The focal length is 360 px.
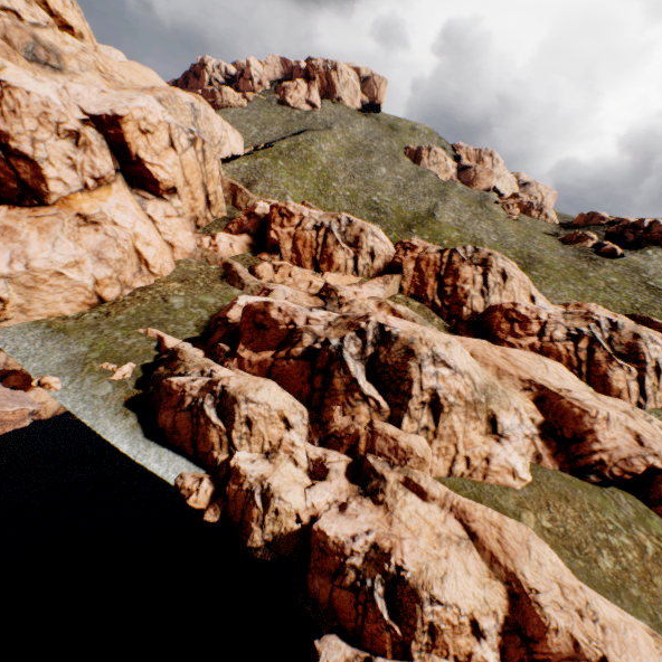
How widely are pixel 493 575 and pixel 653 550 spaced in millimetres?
11461

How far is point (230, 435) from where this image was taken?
19.3 meters

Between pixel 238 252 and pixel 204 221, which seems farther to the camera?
pixel 204 221

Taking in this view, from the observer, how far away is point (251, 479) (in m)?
17.5

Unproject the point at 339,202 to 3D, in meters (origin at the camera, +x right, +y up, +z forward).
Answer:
(1.61, 25.21, 70.16)

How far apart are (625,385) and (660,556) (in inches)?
642

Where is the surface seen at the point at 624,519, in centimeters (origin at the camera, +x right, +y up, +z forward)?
(1700, -1090, 2090)

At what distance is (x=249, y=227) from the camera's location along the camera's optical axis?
48.2m

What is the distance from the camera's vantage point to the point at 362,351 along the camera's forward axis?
2232cm

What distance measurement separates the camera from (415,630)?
43.3ft

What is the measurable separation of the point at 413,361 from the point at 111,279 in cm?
2679

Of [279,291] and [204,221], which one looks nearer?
[279,291]

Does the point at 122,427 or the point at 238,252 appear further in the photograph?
the point at 238,252

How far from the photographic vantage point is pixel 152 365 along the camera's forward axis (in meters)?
24.7

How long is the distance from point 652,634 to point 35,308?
4083cm

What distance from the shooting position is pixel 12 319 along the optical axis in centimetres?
2679

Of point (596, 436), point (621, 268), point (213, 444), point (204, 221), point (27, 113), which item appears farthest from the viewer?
point (621, 268)

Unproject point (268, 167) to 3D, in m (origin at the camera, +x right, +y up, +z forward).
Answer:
(-11.75, 31.00, 67.36)

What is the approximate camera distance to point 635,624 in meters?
14.9

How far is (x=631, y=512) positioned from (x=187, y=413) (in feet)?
87.2

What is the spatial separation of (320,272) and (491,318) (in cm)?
2034

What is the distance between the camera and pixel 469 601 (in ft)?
45.6

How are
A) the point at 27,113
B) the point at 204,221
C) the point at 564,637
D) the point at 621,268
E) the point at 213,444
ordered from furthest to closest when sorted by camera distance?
the point at 621,268, the point at 204,221, the point at 27,113, the point at 213,444, the point at 564,637
